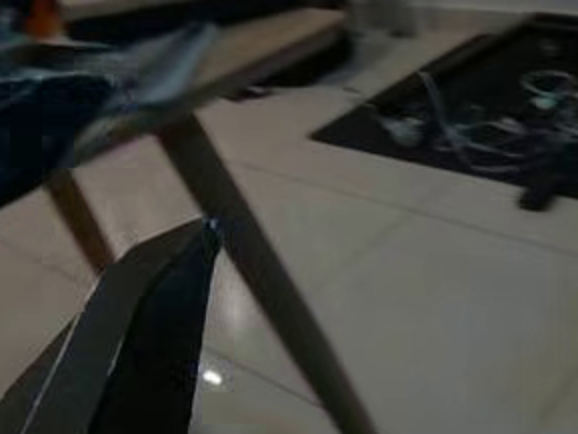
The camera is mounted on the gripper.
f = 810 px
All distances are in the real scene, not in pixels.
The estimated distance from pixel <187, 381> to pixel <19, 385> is 0.9 in.
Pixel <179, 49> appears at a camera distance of 28.0 in.
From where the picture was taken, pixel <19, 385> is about 3.2 in away.
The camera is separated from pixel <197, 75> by 26.4 in.
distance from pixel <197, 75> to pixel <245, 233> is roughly 7.8 in
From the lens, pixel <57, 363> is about 3.3 in away.
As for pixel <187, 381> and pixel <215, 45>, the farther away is pixel <215, 45>.
